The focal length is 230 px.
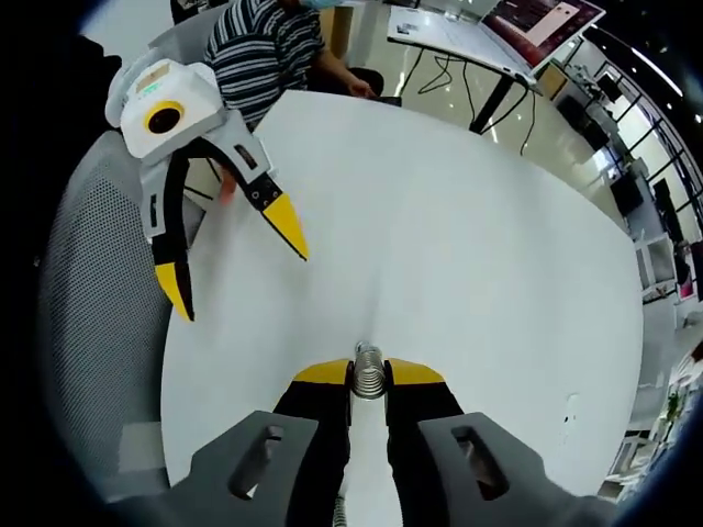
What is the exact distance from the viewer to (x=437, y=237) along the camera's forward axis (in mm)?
258

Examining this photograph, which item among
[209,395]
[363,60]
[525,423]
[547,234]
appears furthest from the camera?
[363,60]

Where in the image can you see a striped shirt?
[264,49]

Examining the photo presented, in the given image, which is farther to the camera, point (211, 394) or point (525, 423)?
point (525, 423)

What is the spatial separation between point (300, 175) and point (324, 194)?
43 millimetres

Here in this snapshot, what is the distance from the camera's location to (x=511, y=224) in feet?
0.928

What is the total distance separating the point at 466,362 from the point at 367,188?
0.229 meters

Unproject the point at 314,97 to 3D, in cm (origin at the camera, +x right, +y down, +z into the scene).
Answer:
(-7.8, -27.9, 32.2)

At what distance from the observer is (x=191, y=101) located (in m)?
0.085

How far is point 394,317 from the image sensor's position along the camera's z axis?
0.730ft

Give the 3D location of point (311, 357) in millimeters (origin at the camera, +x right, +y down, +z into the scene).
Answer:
(-46, 91, 200)

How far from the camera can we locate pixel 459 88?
164.6 centimetres

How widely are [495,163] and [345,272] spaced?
1.035 ft

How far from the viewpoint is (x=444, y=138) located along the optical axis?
320 mm

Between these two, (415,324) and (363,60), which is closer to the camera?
(415,324)

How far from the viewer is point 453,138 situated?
0.324 meters

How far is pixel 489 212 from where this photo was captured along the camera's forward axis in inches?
11.14

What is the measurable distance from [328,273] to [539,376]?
310mm
